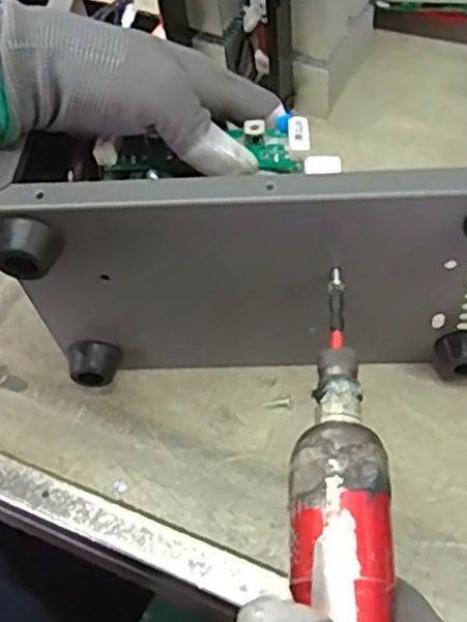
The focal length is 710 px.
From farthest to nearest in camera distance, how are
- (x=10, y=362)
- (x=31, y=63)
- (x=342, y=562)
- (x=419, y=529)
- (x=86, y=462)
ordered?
(x=10, y=362) → (x=86, y=462) → (x=419, y=529) → (x=31, y=63) → (x=342, y=562)

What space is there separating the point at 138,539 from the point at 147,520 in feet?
0.04

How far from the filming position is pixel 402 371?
0.42 m

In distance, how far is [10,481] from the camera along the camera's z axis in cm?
40.9

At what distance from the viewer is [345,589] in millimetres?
250

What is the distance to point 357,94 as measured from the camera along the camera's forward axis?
21.71 inches

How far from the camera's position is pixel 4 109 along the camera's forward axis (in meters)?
0.32

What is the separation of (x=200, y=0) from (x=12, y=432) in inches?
13.04

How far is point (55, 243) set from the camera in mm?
335

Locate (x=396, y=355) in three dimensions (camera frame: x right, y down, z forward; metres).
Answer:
(0.098, 0.026, 0.417)

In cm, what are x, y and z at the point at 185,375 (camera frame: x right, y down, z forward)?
(-2.8, 3.9, 43.8)

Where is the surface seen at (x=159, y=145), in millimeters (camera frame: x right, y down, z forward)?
(-38, -87, 368)

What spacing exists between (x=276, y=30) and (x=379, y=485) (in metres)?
0.33

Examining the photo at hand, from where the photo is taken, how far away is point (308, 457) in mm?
286

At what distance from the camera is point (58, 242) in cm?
33.6

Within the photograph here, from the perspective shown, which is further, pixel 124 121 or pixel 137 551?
pixel 137 551

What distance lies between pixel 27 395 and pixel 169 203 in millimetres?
187

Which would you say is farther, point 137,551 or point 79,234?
point 137,551

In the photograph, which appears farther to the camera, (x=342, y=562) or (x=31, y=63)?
(x=31, y=63)

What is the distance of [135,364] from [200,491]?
0.09 meters

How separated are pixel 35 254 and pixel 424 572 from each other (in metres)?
0.25

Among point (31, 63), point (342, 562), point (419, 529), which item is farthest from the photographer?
point (419, 529)

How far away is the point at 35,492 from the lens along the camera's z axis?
0.40 m
